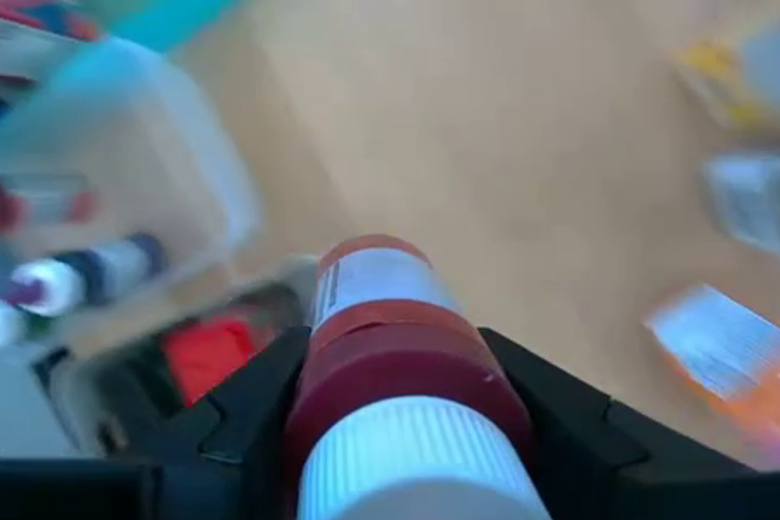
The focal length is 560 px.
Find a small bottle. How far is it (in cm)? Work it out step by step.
Position in the image: (82, 277)
Edges: (77, 250), (91, 304)
Span in the image = sqrt((91 - 77)**2 + (304 - 250)**2) = 56 px
Actual span ~ 3.1 cm
Distance = focal length * actual span / span in the image = 560 * 3.1 / 56 = 31.0 cm
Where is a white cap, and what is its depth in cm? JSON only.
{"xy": [412, 470], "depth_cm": 5.7}
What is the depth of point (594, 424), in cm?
6.7
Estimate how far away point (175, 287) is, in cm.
38.2
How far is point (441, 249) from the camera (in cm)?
33.1
